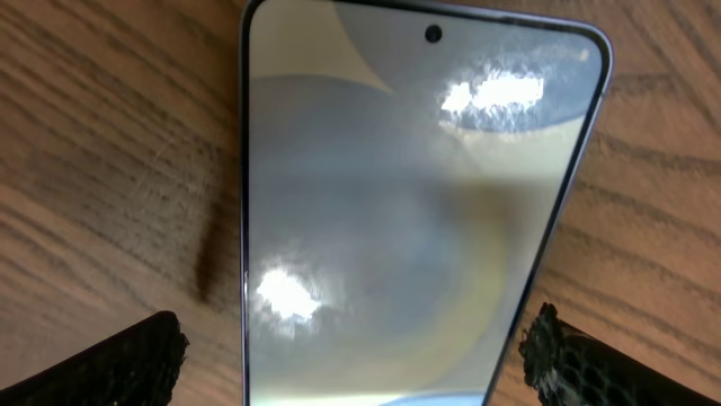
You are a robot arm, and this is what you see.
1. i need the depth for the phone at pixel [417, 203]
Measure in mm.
Measured from the camera, the phone at pixel [417, 203] is 90 mm away.
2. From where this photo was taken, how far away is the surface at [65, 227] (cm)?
The range from the camera to the surface at [65, 227] is 10 cm.
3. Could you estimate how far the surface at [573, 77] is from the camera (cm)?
The surface at [573, 77] sits 8 cm from the camera.
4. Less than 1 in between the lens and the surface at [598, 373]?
Nope.
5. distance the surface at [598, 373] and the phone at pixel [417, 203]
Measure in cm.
The actual distance between the surface at [598, 373] and the phone at pixel [417, 203] is close to 5 cm.
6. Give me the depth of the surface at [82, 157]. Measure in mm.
The camera is separated from the surface at [82, 157] by 88 mm.
